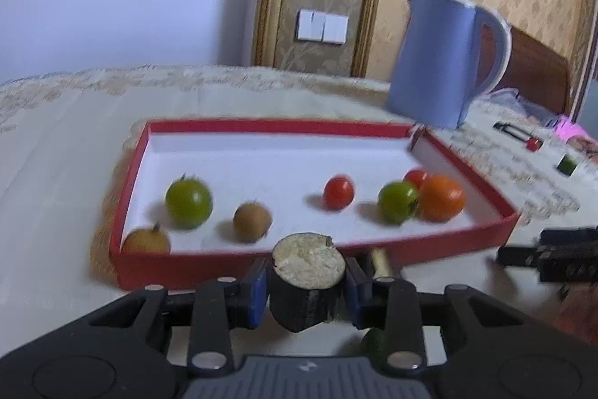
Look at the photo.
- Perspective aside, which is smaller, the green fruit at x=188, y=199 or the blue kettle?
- The green fruit
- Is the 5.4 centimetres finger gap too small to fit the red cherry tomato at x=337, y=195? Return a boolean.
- False
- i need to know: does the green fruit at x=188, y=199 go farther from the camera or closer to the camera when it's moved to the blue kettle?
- Farther
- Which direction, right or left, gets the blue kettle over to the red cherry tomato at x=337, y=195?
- Left
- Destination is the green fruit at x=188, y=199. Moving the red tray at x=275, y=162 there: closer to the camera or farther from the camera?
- Closer
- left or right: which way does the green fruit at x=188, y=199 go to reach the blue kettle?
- Right
